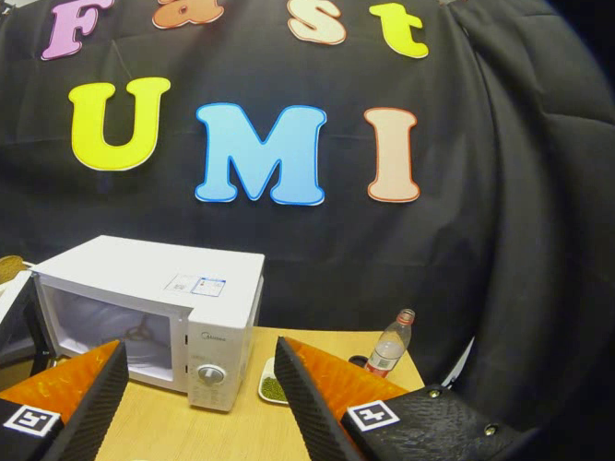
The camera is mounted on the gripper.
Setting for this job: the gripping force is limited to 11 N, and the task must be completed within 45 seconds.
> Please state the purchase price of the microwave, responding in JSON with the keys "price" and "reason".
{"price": null, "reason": "The price of the microwave cannot be determined from the photo."}
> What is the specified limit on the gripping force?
11 N.
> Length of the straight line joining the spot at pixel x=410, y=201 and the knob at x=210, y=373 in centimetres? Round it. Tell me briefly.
roughly 68 centimeters
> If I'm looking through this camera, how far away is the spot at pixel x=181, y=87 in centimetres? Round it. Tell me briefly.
64 centimeters.
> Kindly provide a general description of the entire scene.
A white microwave and a clear bottle stand on a light wooden table in front of a black curtain. Large colourful letters on the curtain read "Fast UMI". Two gripper fingers with orange surfaces and black-and-white markers extend into the foreground.
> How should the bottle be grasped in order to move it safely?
Gently around its body, kept upright.
